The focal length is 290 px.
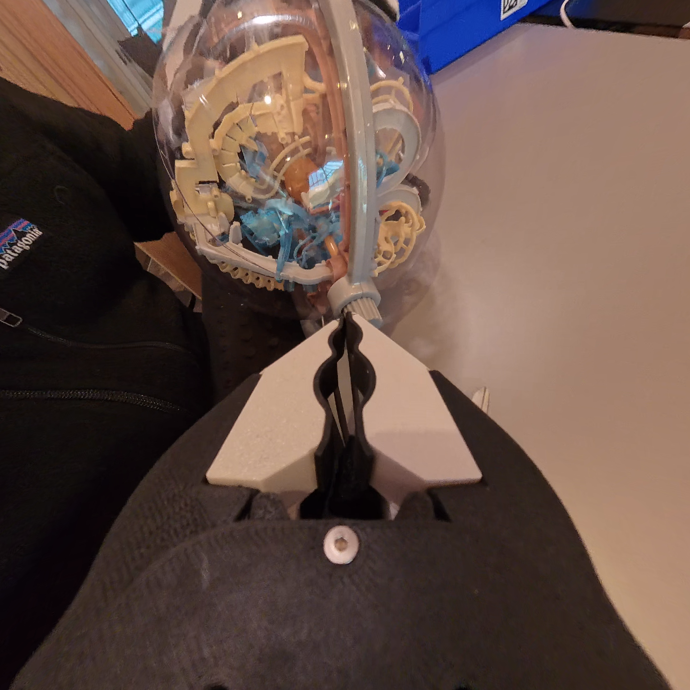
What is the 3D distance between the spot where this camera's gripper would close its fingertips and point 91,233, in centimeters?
24.0

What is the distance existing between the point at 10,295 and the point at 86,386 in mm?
76

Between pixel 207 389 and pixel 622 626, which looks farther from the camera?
pixel 207 389

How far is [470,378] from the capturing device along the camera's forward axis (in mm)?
197

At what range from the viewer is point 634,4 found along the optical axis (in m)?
0.36

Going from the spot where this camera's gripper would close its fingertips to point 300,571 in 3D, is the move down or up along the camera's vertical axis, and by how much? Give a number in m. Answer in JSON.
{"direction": "down", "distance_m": 0.051}

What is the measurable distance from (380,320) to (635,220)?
216mm

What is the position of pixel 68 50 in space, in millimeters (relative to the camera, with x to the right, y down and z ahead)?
(-514, -548, 538)

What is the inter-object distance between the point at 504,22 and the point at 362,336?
65.1cm

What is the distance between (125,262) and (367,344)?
0.893 ft

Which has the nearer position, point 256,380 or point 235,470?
point 235,470

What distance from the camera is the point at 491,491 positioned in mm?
62

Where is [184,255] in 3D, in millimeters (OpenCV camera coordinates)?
(-440, -246, 795)

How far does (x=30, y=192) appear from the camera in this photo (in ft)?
0.69

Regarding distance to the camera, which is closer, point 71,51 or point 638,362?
point 638,362

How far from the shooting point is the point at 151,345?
22.6 centimetres

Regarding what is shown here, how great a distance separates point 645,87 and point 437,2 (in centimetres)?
32.0

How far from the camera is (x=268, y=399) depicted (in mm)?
83

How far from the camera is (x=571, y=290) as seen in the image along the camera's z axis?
0.661 ft

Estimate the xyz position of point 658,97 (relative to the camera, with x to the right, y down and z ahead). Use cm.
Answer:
(28.3, -22.4, 26.2)

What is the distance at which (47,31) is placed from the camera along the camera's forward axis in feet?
1.67

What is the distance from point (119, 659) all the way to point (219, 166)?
176 mm

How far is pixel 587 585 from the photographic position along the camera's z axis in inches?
1.90

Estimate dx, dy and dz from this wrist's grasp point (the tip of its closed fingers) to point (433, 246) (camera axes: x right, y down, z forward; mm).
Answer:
(83, -79, 123)

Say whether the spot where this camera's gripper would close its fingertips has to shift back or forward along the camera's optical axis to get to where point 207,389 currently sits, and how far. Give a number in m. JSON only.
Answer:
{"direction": "forward", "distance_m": 0.102}

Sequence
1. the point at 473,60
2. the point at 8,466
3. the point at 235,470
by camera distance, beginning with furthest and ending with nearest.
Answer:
the point at 473,60 → the point at 8,466 → the point at 235,470

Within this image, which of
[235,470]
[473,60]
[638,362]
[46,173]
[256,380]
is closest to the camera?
[235,470]
